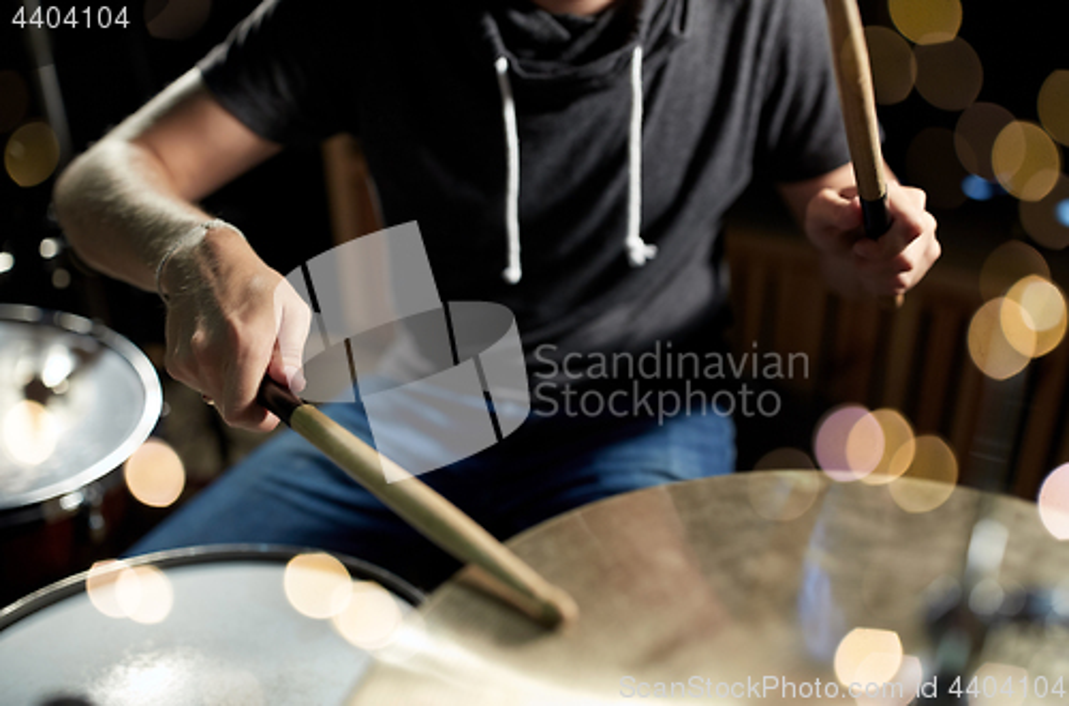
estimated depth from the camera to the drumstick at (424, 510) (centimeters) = 63.8
